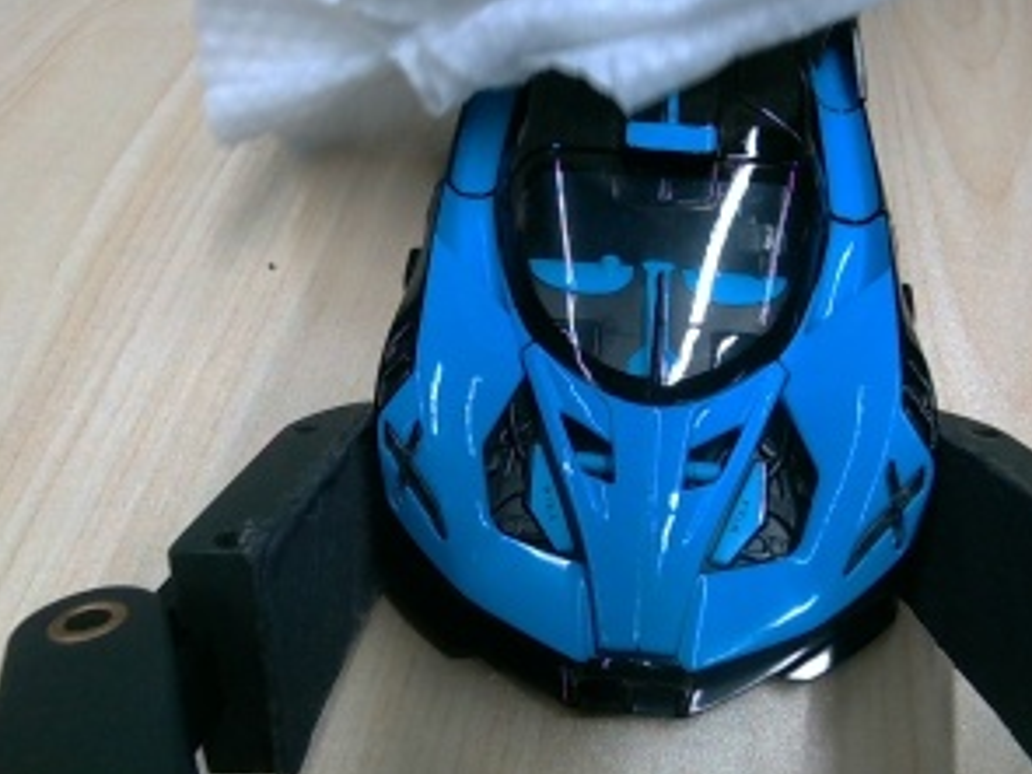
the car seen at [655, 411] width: 6.0 centimeters
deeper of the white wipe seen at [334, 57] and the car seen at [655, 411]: the white wipe
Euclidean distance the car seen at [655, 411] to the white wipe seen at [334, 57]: 7.2 centimeters
